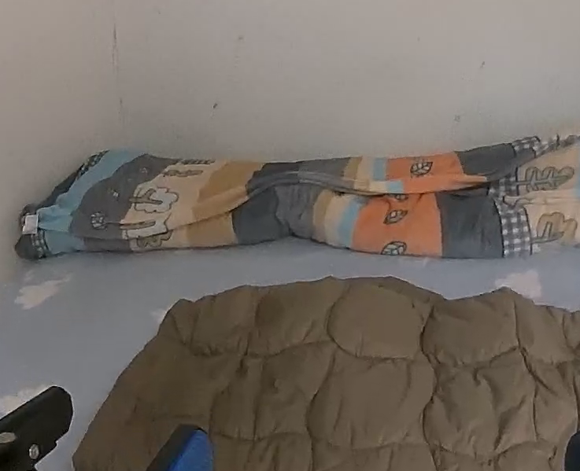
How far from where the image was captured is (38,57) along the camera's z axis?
3.851ft

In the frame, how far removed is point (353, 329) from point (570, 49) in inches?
46.20

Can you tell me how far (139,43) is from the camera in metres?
1.50

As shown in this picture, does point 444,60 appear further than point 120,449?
Yes

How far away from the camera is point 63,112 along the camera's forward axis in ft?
4.32

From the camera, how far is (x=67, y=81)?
1.32 metres

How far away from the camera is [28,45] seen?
1122 mm

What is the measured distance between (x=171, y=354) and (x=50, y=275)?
0.70 meters

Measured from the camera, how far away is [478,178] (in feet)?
3.24

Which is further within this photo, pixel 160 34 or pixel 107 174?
pixel 160 34

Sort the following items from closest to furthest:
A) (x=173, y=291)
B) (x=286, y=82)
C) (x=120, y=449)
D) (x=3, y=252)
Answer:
1. (x=120, y=449)
2. (x=173, y=291)
3. (x=3, y=252)
4. (x=286, y=82)

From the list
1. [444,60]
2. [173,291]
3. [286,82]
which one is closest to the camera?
[173,291]

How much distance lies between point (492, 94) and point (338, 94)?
445 millimetres

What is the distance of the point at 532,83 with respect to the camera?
3.961 ft

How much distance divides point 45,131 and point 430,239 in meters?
1.09

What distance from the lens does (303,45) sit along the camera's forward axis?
136.6 cm

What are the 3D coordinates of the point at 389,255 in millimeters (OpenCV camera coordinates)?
(194, 40, 938)

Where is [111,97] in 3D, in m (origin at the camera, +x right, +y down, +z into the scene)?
(-0.625, -0.479, 1.546)

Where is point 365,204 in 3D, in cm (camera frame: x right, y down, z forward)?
(15.3, -6.5, 98.5)

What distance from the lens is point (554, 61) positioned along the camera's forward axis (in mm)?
1165

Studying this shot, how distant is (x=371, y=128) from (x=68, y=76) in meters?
0.94

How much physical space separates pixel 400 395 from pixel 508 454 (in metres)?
0.10

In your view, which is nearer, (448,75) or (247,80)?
(448,75)
